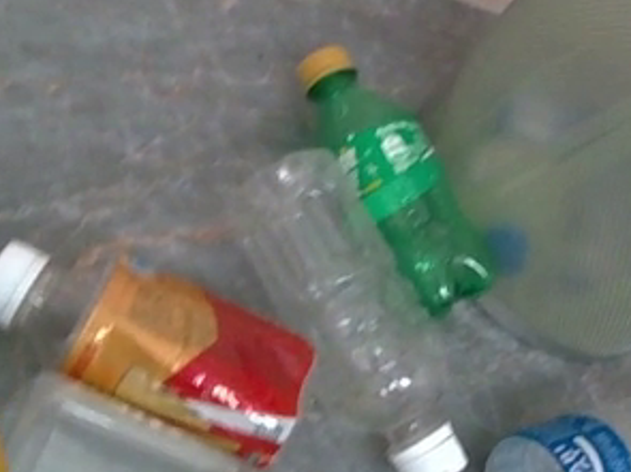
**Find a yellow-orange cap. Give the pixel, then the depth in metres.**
column 326, row 65, 0.464 m

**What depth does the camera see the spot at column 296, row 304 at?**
about 0.387 m

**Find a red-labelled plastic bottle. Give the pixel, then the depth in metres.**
column 176, row 355, 0.332 m

